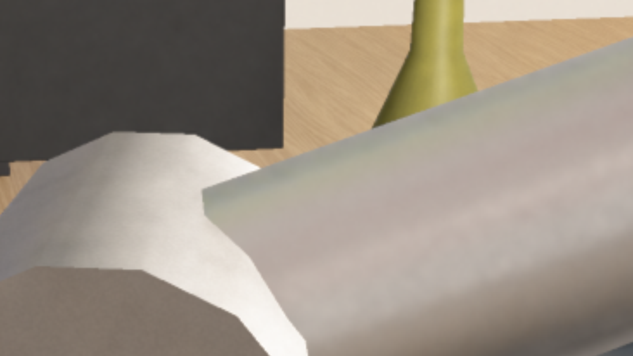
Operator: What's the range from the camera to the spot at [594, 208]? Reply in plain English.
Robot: Approximately 34.8 cm.
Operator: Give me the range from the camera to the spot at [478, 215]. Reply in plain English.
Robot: 34.6 cm, roughly.
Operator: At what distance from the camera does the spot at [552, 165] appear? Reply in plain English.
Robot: Roughly 35.1 cm from the viewpoint.
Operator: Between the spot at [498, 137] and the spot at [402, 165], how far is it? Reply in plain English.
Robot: They're about 2.4 cm apart.
